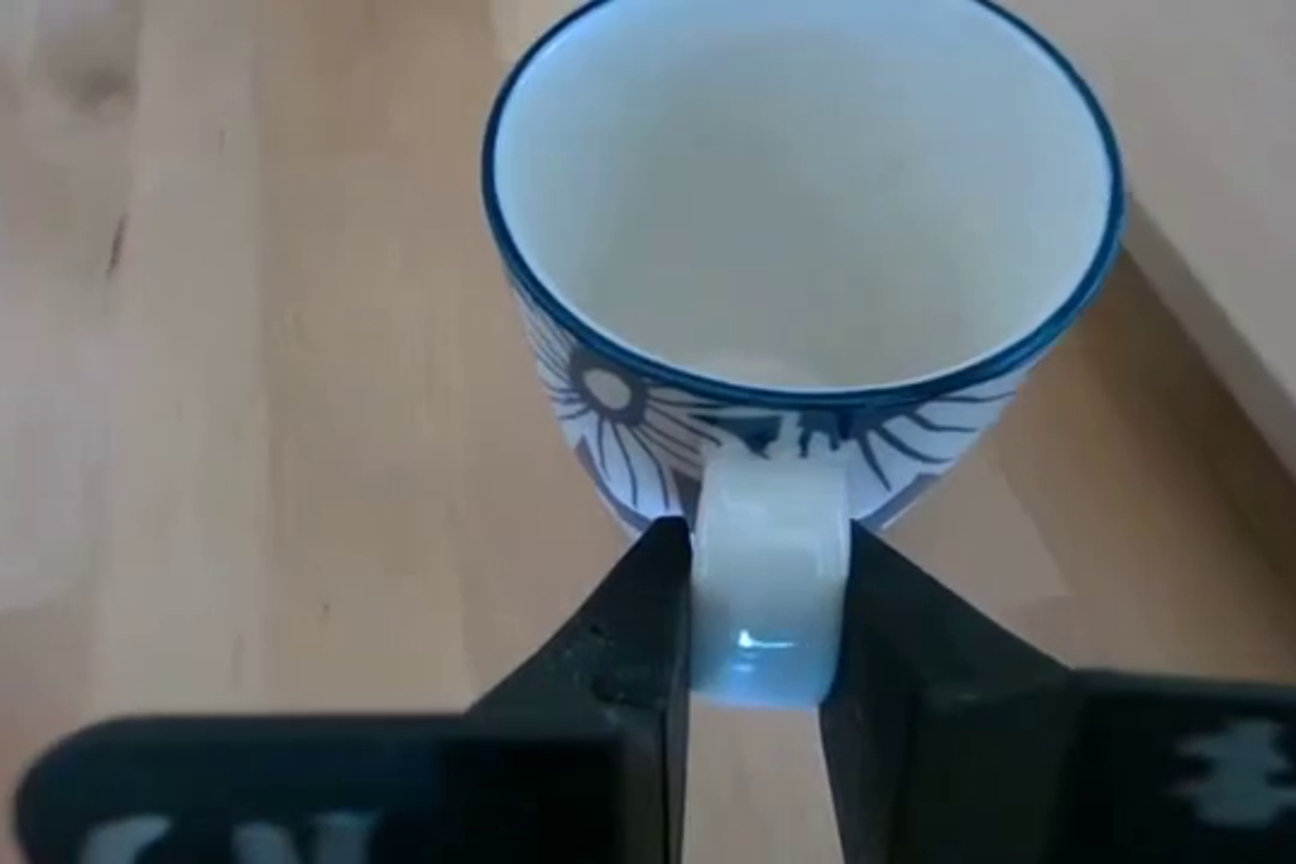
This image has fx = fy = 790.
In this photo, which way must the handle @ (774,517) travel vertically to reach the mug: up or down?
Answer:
Up.
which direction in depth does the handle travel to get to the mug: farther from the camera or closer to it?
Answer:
Farther.
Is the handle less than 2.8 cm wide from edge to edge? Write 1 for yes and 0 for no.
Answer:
1
